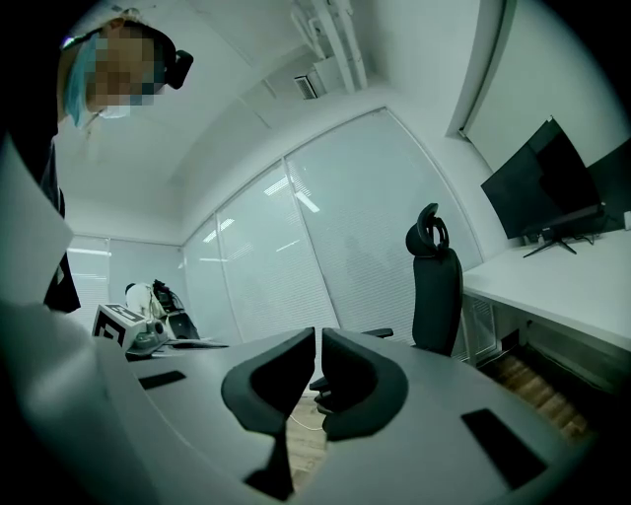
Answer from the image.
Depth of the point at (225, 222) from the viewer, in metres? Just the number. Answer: 1.748
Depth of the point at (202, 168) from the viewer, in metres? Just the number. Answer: 2.152
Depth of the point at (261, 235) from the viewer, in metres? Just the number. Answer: 1.483
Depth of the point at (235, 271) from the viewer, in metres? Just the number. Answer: 1.601
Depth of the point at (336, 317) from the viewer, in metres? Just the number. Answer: 1.143
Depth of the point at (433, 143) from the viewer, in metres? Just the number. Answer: 0.921
